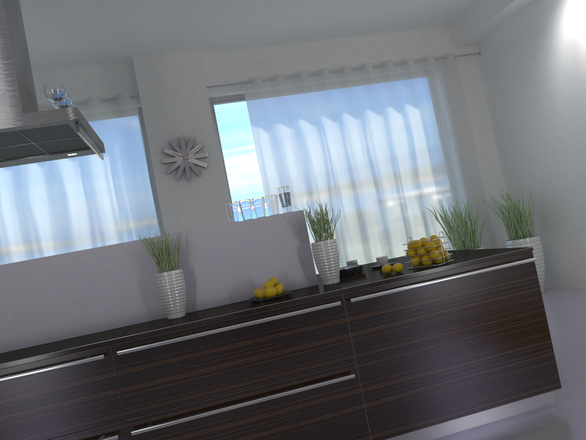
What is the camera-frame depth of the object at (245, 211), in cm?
296.8
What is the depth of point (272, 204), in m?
2.966
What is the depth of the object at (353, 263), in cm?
351.7
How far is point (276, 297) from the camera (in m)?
2.682
